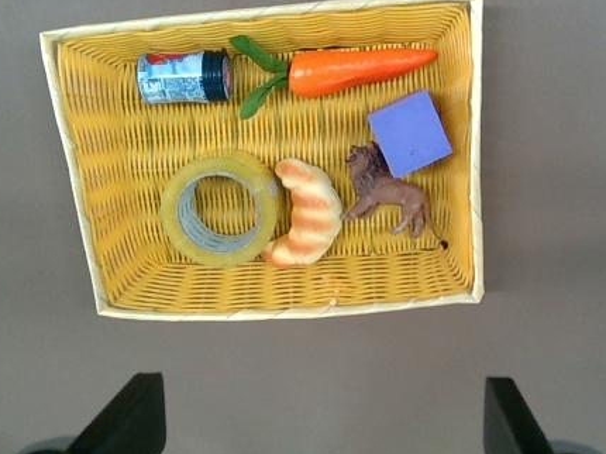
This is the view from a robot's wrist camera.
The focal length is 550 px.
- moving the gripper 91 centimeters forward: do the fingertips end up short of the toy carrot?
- No.
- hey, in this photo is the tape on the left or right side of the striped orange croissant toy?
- Left.
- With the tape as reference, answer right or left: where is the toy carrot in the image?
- Right.
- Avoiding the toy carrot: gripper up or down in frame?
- Down.
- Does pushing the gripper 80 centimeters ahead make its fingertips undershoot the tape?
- No.
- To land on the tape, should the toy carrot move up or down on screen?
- Down.
